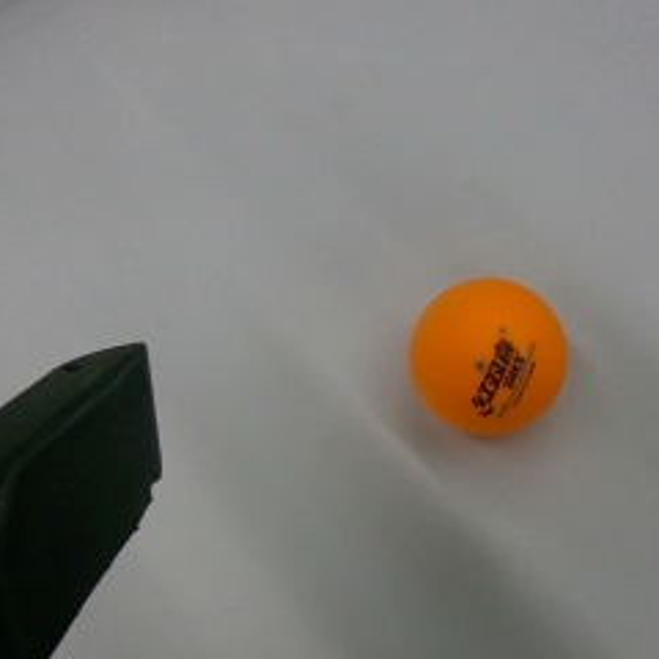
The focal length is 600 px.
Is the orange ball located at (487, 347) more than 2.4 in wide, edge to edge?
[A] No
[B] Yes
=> A
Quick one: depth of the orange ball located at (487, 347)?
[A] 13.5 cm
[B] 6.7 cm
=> A
